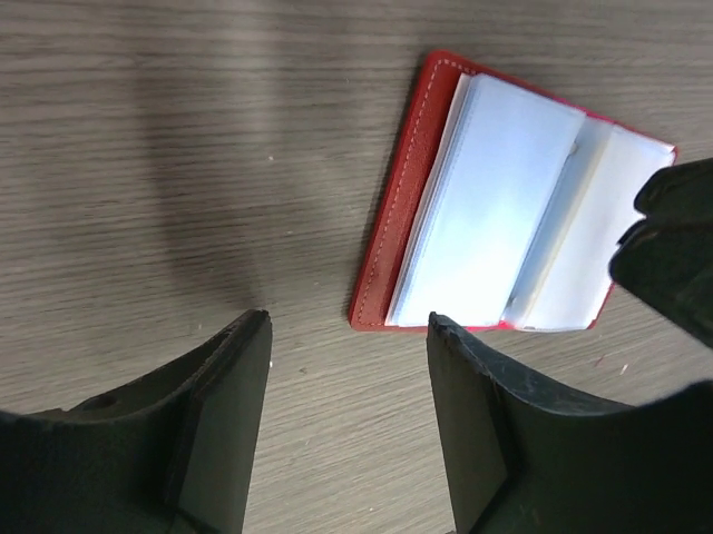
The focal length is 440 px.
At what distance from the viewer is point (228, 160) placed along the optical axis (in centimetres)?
13.0

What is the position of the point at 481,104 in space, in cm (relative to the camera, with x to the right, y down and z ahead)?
(4.2, -5.6, 14.6)

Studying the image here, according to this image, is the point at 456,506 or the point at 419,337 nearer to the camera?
the point at 456,506

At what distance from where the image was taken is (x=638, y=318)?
274 millimetres

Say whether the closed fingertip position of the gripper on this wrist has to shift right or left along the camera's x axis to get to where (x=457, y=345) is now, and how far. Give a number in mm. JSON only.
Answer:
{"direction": "right", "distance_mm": 28}

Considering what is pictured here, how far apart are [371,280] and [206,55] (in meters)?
0.092

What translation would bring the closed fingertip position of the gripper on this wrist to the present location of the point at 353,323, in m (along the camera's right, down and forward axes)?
(0.002, 0.003, 0.021)

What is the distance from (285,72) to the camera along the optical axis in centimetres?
12.6

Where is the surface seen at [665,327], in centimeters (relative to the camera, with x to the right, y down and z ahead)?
(21.0, 4.0, 29.5)

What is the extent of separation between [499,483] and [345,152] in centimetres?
10.6

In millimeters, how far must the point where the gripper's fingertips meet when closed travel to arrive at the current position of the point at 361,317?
22

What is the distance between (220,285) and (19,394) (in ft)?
0.222

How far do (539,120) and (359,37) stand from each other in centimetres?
7.5

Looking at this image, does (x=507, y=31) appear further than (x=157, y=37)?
Yes

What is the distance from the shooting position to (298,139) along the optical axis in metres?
0.136

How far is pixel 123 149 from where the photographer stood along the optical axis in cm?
11.7

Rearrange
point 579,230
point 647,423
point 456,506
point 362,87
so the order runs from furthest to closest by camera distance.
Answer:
point 579,230
point 362,87
point 456,506
point 647,423

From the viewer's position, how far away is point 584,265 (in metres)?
0.206

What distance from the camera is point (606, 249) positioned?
20.9 cm

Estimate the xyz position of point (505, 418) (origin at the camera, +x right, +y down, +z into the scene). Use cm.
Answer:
(2.5, 2.6, 7.4)

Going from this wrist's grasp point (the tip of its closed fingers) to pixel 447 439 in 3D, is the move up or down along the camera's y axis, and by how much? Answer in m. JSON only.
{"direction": "down", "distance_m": 0.028}

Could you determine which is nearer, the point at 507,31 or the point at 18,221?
the point at 18,221

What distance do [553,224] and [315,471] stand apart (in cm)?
15.5

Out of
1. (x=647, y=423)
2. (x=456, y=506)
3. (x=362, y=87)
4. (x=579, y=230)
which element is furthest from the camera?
(x=579, y=230)

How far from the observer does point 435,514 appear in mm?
269

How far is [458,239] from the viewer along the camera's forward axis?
6.69 inches

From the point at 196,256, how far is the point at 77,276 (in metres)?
0.033
